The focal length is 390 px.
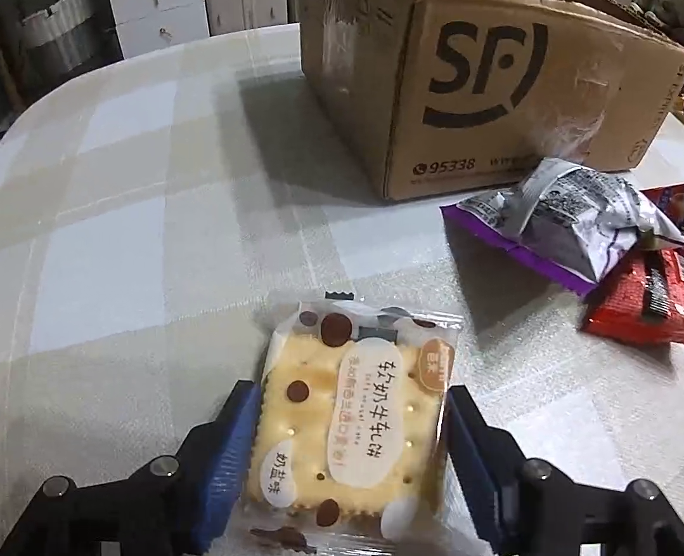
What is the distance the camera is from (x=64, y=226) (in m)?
0.176

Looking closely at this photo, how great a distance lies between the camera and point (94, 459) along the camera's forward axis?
0.110 metres

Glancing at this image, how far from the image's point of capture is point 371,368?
4.43 inches

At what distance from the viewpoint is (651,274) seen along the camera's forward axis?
5.50 inches

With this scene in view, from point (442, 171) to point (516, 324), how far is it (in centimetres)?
7.8

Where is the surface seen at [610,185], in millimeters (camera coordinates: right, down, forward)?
(112, -40, 132)

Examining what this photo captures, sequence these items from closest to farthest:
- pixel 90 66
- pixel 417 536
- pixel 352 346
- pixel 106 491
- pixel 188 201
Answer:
pixel 106 491 → pixel 417 536 → pixel 352 346 → pixel 188 201 → pixel 90 66

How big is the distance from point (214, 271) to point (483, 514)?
13.2 cm

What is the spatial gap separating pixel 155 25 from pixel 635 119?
5.775 ft

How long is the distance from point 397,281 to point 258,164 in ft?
0.318

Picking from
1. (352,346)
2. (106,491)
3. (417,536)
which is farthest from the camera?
(352,346)

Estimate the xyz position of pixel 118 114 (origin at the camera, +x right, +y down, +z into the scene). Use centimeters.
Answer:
(-16.9, -12.4, 23.8)

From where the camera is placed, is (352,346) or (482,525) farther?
(352,346)

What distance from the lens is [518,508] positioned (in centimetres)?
5.8

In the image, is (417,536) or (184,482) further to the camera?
(417,536)

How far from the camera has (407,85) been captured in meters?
0.133

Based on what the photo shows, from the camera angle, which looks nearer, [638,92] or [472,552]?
[472,552]

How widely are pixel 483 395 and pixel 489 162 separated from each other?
11.2 cm

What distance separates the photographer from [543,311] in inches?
5.94

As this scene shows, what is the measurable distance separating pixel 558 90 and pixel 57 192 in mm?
284

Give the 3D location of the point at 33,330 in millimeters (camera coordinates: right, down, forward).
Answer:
(-146, 23, 140)

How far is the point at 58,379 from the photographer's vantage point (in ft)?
0.416

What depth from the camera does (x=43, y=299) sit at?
0.149 metres
